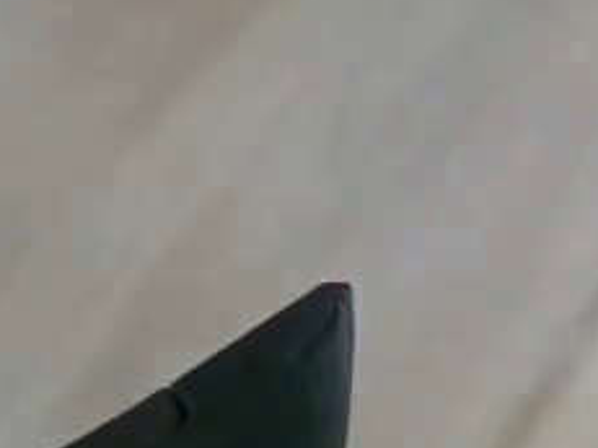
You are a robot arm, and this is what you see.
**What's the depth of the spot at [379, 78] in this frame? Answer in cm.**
23.7 centimeters.

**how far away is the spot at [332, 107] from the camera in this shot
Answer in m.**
0.232 meters.

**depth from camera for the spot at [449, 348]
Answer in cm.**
24.8 centimeters.

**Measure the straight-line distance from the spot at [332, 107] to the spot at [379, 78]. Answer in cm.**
1.7 centimeters.

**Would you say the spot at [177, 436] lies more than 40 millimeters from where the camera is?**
Yes.

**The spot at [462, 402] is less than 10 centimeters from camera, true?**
No.

